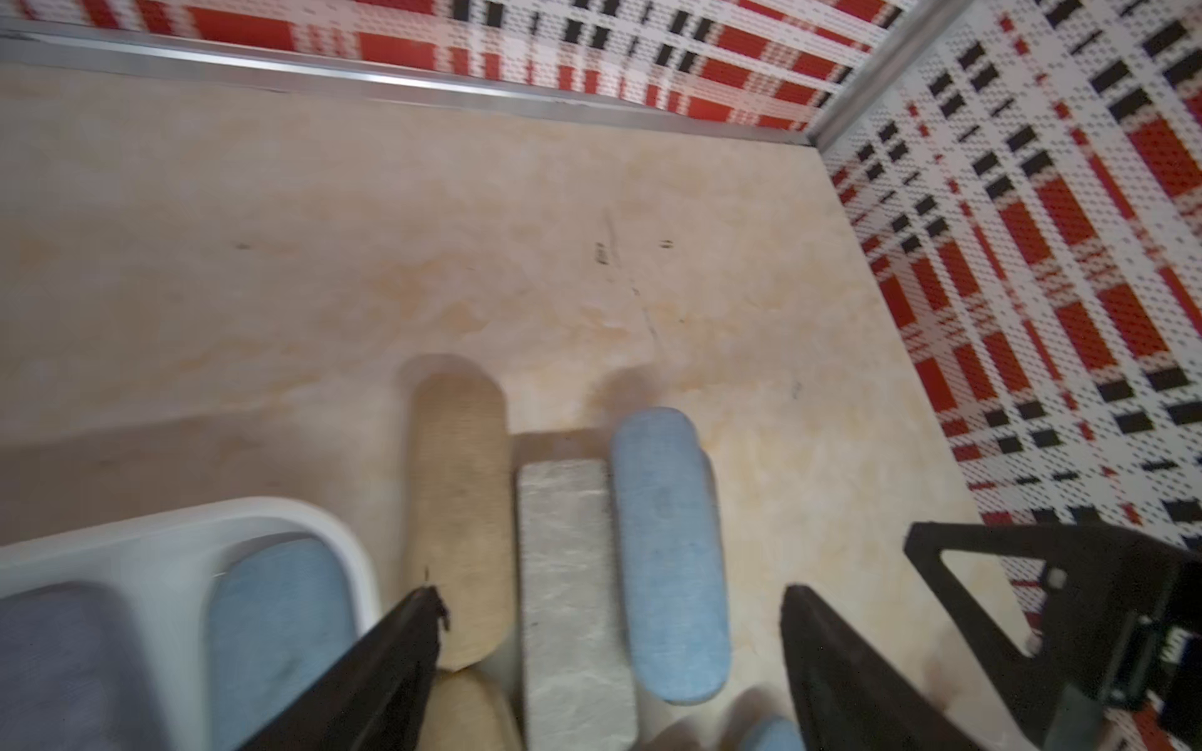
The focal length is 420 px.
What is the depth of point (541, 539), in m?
0.262
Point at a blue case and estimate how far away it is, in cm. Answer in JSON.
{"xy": [670, 538], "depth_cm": 25.5}
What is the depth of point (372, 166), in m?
0.333
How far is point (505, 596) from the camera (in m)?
0.244
